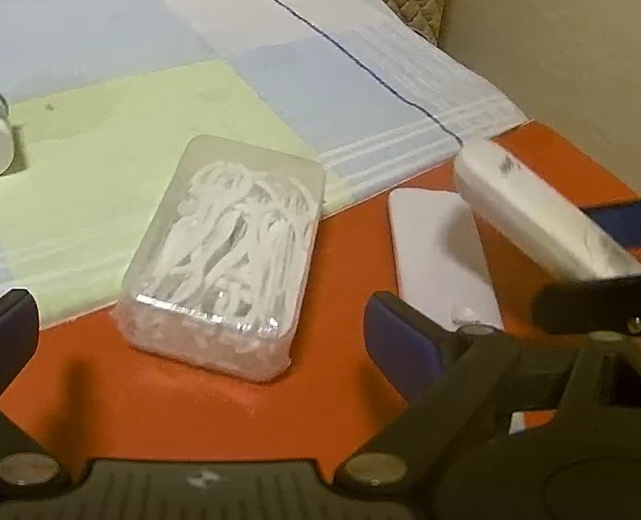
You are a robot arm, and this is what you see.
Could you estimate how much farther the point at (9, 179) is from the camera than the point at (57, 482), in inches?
6.7 inches
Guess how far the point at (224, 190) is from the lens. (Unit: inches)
8.4 inches
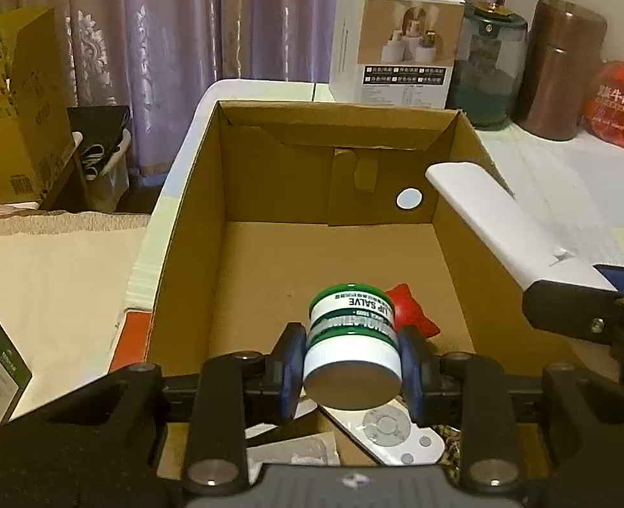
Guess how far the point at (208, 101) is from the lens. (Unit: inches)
25.6 inches
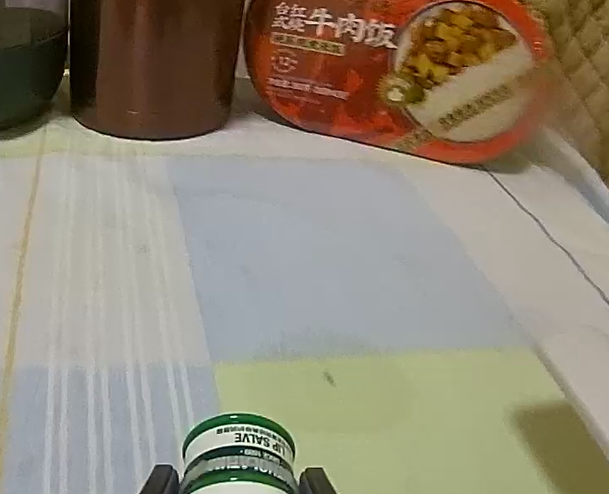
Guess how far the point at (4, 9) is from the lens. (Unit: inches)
12.7 inches
